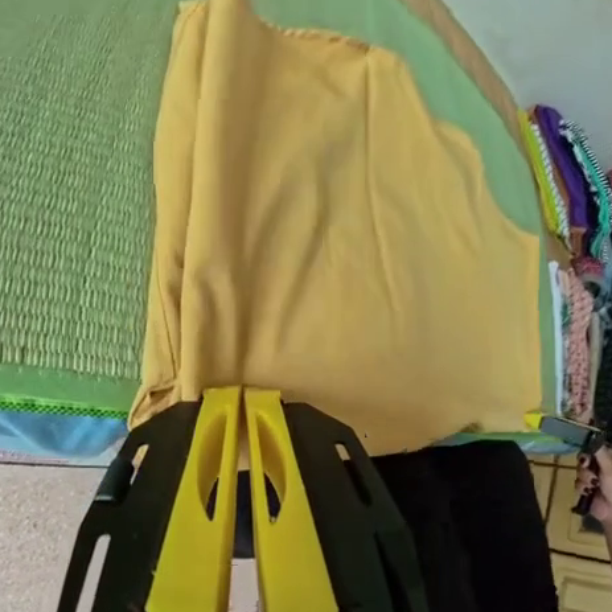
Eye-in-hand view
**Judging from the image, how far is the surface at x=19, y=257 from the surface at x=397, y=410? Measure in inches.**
8.4in.

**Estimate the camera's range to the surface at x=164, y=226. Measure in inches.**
5.7in.

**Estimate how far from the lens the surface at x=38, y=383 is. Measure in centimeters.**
10.4cm.

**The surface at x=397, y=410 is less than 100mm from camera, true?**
No.

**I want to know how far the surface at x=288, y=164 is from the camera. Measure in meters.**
0.197m.

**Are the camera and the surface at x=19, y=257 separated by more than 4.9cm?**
Yes.

